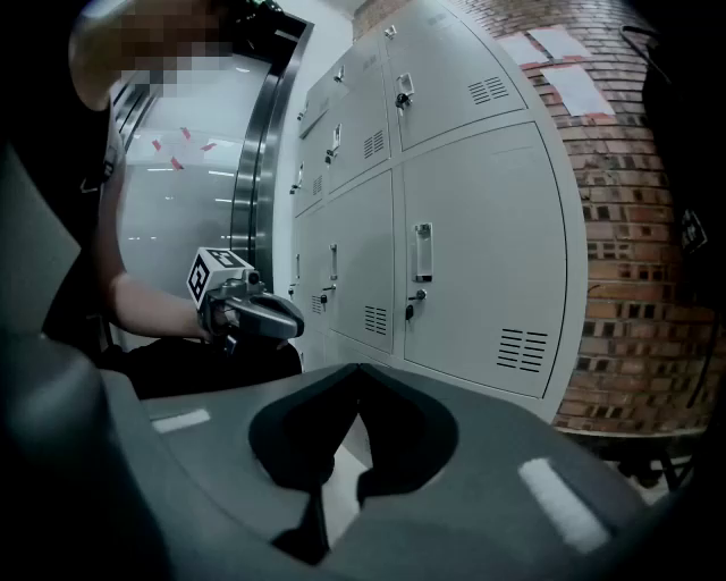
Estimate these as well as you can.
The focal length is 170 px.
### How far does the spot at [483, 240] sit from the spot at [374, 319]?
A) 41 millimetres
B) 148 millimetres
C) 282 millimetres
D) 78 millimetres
C

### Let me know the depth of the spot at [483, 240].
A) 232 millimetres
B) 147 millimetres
A

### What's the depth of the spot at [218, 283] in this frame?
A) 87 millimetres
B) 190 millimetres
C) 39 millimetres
B

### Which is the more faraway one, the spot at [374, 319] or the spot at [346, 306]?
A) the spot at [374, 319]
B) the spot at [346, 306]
B

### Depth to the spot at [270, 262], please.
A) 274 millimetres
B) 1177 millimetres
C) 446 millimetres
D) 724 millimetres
D

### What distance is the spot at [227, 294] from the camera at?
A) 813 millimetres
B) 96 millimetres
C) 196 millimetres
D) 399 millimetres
C

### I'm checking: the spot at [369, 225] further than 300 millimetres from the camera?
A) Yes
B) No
A

